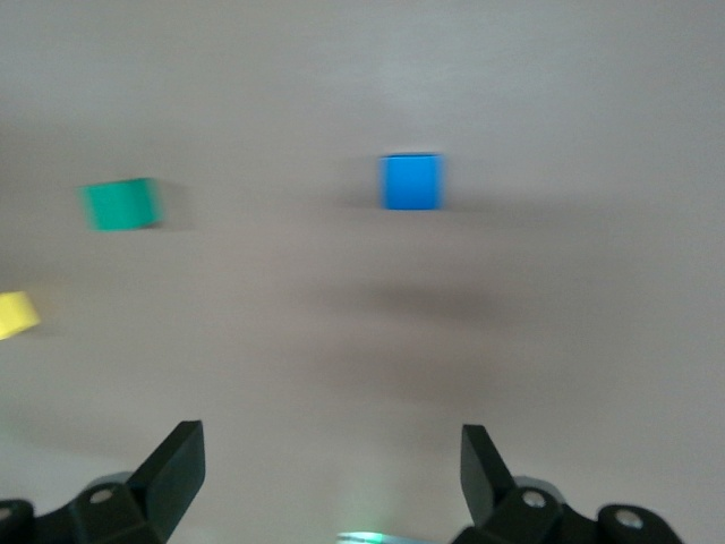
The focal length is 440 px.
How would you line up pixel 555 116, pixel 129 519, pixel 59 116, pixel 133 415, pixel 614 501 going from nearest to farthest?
1. pixel 129 519
2. pixel 555 116
3. pixel 59 116
4. pixel 614 501
5. pixel 133 415

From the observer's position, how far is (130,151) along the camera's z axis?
0.486m

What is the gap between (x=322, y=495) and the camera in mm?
600

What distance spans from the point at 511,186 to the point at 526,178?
0.015 m

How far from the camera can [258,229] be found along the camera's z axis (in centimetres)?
49.1

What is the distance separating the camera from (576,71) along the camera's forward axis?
393 millimetres

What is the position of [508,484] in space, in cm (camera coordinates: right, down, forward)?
(3.8, 5.5, 11.5)

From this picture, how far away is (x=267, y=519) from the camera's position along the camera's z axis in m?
0.632

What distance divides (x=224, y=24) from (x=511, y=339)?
0.441 meters

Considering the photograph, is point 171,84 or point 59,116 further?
point 59,116

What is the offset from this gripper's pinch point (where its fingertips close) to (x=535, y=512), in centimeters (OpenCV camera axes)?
(5.0, -0.5, -6.5)

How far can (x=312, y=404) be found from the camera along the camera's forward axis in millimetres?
555

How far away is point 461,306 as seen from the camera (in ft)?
1.577

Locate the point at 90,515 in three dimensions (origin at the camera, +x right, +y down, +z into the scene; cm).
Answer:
(-6.3, 5.5, 10.0)

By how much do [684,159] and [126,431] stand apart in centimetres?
75.2

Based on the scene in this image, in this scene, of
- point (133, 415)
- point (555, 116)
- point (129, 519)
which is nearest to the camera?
point (129, 519)

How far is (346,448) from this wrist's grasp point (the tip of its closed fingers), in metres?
0.437

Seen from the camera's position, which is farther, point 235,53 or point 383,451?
point 383,451

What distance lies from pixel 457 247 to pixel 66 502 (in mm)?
732

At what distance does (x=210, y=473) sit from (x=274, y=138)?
0.474 meters

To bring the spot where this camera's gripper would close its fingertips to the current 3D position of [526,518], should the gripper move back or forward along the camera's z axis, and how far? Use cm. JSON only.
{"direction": "back", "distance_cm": 6.6}

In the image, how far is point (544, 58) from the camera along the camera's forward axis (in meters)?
0.393

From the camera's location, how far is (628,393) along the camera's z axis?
18.96 inches

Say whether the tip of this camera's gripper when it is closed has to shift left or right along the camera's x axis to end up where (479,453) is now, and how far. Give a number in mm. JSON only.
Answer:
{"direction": "right", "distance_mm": 44}

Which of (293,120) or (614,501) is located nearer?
(293,120)

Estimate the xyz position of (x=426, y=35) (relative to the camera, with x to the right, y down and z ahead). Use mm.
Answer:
(57, -220, 403)

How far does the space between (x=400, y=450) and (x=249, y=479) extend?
22.5cm
